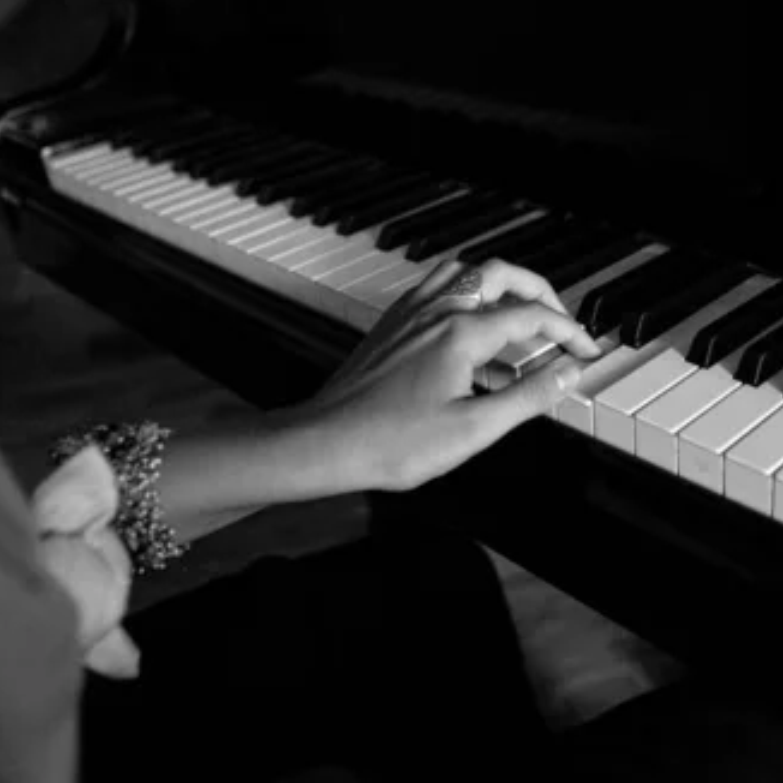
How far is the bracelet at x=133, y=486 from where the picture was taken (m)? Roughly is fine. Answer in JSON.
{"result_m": 0.72}

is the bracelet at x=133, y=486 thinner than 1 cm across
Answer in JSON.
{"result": false}

